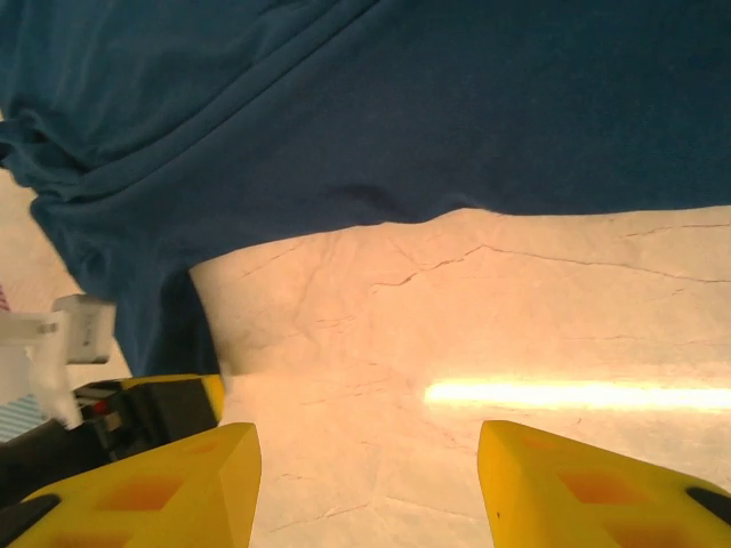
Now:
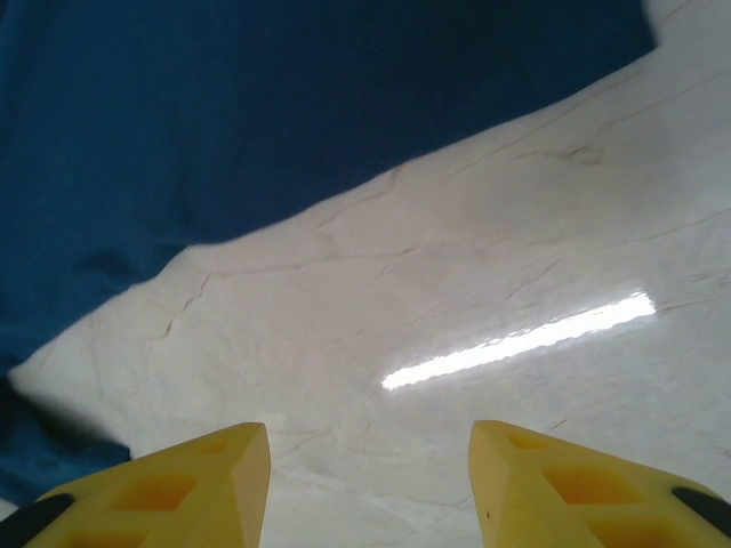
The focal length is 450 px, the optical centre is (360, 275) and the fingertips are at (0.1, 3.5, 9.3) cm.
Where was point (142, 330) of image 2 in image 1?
[376, 273]
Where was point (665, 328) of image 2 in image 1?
out of view
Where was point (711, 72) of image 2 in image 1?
out of view
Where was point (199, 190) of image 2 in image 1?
[517, 168]
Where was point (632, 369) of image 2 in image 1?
out of view
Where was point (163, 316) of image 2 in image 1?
[408, 268]
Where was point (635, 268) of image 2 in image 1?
out of view
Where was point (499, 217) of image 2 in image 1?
out of view
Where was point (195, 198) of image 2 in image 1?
[509, 173]
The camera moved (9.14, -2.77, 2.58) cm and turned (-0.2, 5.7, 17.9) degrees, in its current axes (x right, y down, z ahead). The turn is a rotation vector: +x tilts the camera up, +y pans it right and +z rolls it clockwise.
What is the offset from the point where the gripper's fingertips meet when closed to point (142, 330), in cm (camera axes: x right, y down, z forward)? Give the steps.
In image 1: (376, 273)
Lens distortion: small
With the camera's turn undone = (376, 273) rotated by (0.2, -5.7, -17.9) degrees = (330, 274)
Shift in x = 330 - 142 = 188 px
Pixels from centre = 330 - 360 = -30 px
Depth = (focal length × move right - pixels from centre × move ahead) / shift = (450 × 9.14 - (-30) × 2.58) / 188 = (4113 - (-77.4)) / 188 = 4190.4 / 188 = 22.3 cm
Right of the camera = (x - centre x) × depth / focal length = (142 - 360) × 22.3 / 450 = -10.8 cm
Down from the camera = (y - centre y) × depth / focal length = (330 - 275) × 22.3 / 450 = 2.7 cm
From the fingertips = (right, down, depth) - fingertips = (-10.8, 2.7, 22.3) - (0.1, 3.5, 9.3) = (-10.9, -0.8, 13.0) cm
If I closed now, would that point be between the fingertips? no
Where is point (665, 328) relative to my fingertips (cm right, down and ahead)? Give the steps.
In image 1: out of view, so can't triangulate
Estimated depth ≈ 12.6 cm
Right of the camera = (x - centre x) × depth / focal length = (665 - 360) × 12.6 / 450 = 8.5 cm
Down from the camera = (y - centre y) × depth / focal length = (328 - 275) × 12.6 / 450 = 1.5 cm
From the fingertips = (right, down, depth) - fingertips = (8.5, 1.5, 12.6) - (0.1, 3.5, 9.3) = (8.4, -2.0, 3.3) cm
If I closed now, would that point be between the fingertips? no
